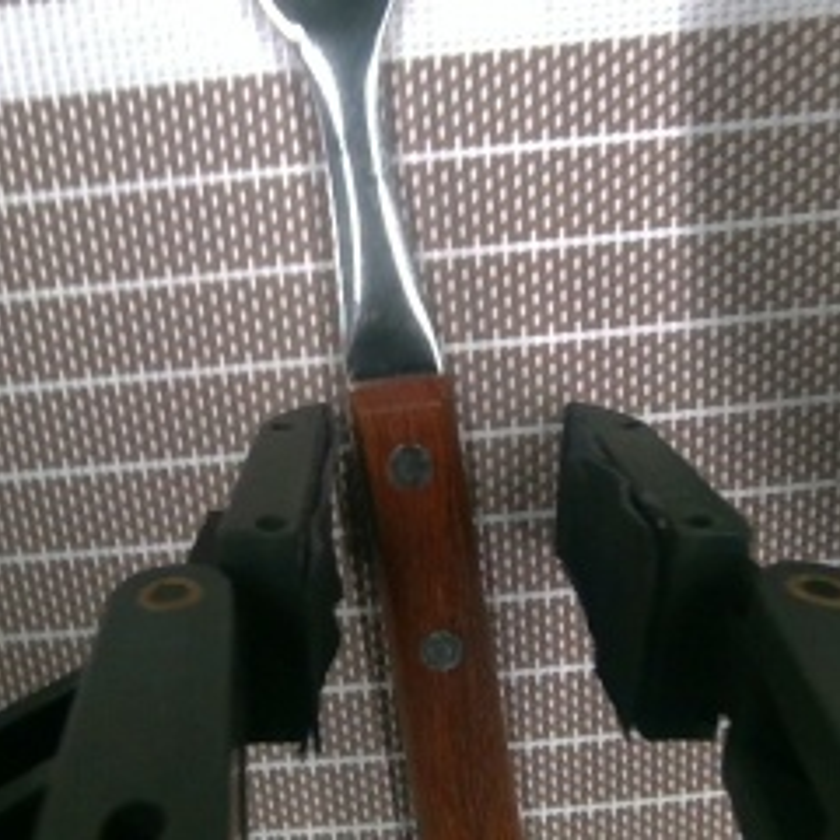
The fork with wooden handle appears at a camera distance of 10.4 centimetres.
